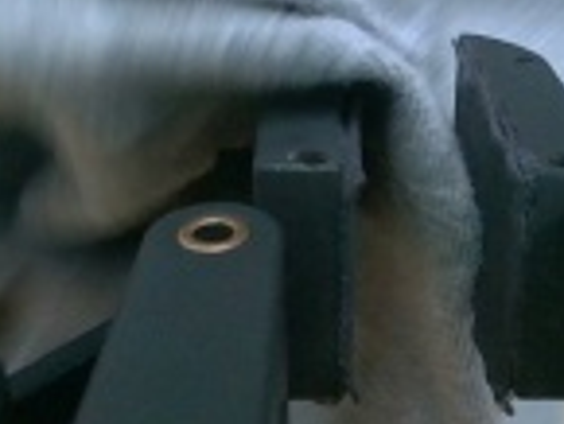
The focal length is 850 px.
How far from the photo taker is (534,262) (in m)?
0.081

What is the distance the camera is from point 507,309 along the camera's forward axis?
8.5cm

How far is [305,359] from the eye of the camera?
8.5 cm

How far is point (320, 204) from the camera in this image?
8.1 centimetres
